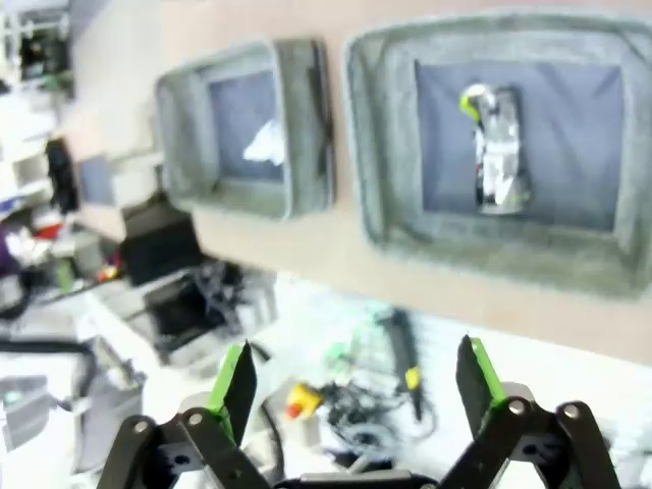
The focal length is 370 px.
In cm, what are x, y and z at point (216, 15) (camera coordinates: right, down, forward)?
(-16.9, -37.4, 49.0)

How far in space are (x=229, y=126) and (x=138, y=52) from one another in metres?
2.44

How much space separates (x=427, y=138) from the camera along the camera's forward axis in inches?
14.31

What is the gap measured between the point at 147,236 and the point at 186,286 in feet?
3.70

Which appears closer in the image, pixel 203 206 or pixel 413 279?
pixel 413 279

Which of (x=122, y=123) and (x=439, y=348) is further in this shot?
(x=122, y=123)

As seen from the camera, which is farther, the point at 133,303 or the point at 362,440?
the point at 133,303

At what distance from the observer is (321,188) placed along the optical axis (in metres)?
0.45

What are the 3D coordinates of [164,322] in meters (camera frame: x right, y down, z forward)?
(-1.139, 0.493, 2.484)

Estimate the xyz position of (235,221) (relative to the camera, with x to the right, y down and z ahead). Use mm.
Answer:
(-154, -55, 640)

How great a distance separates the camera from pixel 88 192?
1619mm

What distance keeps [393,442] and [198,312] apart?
218.0cm

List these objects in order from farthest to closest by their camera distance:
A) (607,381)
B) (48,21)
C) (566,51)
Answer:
(48,21)
(607,381)
(566,51)

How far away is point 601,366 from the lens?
43.7 cm

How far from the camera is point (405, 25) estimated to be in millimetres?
264

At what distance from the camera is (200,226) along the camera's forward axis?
0.73m

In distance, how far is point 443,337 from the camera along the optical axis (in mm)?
622

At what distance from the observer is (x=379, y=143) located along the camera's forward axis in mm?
368

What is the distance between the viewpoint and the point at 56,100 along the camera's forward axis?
3954mm

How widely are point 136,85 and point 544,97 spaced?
113.73 inches

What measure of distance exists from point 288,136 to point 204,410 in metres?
0.34

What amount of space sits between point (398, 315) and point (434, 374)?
140 millimetres

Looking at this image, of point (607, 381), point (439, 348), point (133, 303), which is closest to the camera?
point (607, 381)
